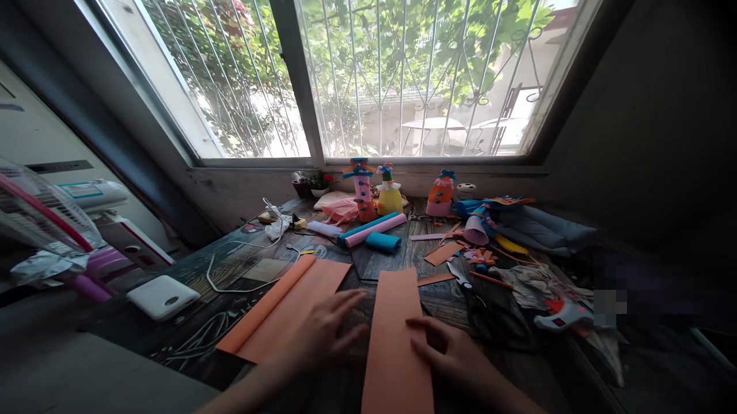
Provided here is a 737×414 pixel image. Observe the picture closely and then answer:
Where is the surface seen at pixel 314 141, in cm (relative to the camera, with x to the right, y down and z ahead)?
(-24.8, -39.6, 83.6)

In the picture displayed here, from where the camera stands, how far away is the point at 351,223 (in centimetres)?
67.1

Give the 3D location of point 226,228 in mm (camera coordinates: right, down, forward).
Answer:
(-1229, 273, 1562)

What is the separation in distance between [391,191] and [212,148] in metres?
1.483

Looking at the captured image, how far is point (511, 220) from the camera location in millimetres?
578

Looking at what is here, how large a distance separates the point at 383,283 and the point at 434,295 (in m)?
0.111

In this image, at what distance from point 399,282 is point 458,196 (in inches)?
21.35

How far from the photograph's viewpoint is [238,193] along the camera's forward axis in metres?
1.286

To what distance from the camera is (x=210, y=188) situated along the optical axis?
1.309 metres

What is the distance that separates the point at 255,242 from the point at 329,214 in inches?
10.51

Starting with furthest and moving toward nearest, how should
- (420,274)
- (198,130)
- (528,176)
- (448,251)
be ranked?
(198,130) > (528,176) > (448,251) > (420,274)

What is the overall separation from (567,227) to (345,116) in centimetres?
395.5

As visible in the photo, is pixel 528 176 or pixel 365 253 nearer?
pixel 365 253

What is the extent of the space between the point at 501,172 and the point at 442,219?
362 millimetres

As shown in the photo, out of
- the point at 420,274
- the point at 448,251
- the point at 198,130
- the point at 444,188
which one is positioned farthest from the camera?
the point at 198,130

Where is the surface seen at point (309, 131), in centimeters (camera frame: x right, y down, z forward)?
(-26.6, -44.2, 81.5)

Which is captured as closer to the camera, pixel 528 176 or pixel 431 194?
pixel 431 194

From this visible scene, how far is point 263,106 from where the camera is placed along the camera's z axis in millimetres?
2358

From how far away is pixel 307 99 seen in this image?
732 millimetres

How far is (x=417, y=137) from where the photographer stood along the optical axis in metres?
3.482

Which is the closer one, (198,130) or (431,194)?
(431,194)

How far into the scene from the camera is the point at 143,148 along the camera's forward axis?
1.151 meters

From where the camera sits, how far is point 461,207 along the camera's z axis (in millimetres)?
643
